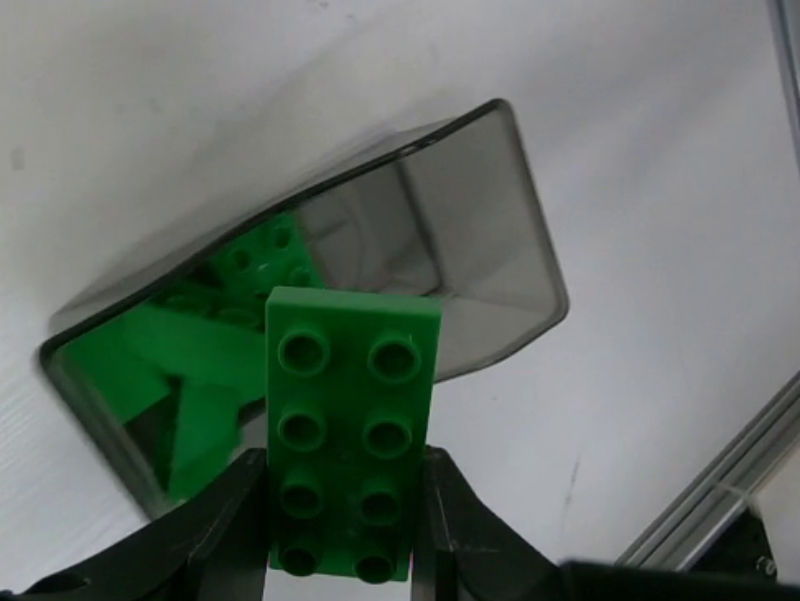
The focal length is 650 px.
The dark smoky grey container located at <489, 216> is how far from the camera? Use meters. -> 0.245 meters
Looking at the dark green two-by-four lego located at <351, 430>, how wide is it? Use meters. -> 0.030 meters
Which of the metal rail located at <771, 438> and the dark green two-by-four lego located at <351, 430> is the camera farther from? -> the metal rail
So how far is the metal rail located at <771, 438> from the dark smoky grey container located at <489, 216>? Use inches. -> 12.1 inches
